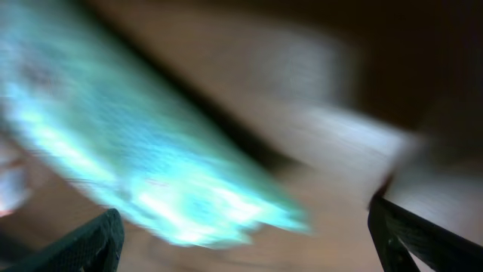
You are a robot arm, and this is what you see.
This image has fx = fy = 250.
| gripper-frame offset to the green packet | left by 1.7 centimetres, up by 0.2 centimetres, forward by 1.1 centimetres |
